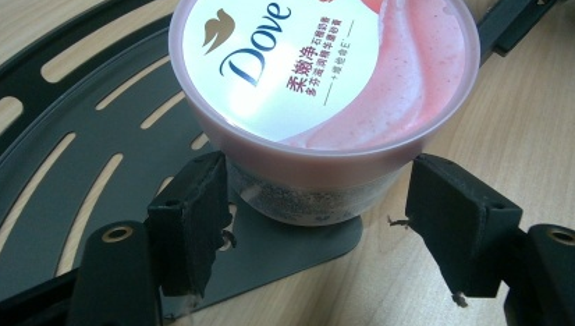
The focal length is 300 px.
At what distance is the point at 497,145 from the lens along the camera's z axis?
0.174 metres

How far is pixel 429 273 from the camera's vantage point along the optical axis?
0.458ft

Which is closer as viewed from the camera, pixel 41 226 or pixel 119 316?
pixel 119 316

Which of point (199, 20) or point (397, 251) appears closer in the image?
point (199, 20)

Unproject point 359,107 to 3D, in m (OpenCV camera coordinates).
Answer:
(0.018, -0.013, 0.074)

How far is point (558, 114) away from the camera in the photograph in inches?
7.18

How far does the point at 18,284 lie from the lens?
0.476 ft

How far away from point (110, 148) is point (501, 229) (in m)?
0.196

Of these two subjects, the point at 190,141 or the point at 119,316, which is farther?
the point at 190,141

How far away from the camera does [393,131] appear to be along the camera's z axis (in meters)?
0.070

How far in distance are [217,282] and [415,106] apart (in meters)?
0.116

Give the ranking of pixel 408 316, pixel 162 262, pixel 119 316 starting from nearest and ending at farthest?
pixel 119 316, pixel 162 262, pixel 408 316

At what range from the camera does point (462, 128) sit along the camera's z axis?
180 mm

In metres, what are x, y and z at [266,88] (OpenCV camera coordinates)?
(-0.005, -0.019, 0.076)

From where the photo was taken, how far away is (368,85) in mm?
76

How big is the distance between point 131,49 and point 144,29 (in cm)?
2.1

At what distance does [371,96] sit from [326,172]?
0.071ft

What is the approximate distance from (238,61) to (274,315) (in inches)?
4.32

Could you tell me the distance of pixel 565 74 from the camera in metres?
0.199

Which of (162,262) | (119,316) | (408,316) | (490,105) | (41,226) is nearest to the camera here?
(119,316)

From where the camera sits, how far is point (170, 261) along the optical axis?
69 millimetres

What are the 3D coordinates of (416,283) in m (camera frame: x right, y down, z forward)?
(0.060, 0.056, 0.138)
